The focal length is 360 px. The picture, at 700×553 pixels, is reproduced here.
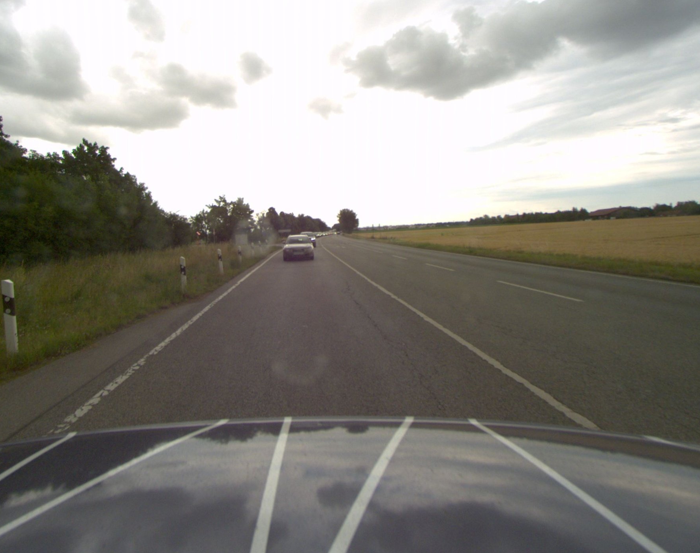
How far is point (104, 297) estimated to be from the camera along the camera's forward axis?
9.28 metres

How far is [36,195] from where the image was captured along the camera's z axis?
15353 mm

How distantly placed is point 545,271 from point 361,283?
7343 millimetres

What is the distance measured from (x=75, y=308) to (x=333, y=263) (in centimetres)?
1249

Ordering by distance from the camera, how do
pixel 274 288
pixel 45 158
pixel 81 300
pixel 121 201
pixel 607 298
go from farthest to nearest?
pixel 45 158 → pixel 121 201 → pixel 274 288 → pixel 607 298 → pixel 81 300

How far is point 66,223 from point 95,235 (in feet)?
8.40

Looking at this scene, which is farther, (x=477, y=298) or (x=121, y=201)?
(x=121, y=201)

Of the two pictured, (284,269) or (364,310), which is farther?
(284,269)

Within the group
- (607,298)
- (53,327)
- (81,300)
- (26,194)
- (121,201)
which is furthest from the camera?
(121,201)

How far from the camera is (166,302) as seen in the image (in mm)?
8175

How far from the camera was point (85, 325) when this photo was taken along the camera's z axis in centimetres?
630

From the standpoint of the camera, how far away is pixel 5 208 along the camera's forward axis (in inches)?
560

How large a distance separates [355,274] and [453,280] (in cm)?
346

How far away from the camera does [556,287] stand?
436 inches

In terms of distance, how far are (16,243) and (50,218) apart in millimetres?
2325

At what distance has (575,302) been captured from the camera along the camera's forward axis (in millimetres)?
8807

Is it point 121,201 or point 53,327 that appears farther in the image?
point 121,201

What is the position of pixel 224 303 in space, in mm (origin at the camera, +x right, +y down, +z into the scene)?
(-3155, 684, 8610)

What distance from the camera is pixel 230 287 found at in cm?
1110

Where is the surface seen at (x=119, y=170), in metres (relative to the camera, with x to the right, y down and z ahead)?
(-26.09, -11.80, 35.94)

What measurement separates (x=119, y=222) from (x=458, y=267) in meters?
22.3

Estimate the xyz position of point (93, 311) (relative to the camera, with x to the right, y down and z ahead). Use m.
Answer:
(-6.10, 0.87, 7.74)

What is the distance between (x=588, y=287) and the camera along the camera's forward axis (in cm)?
1088
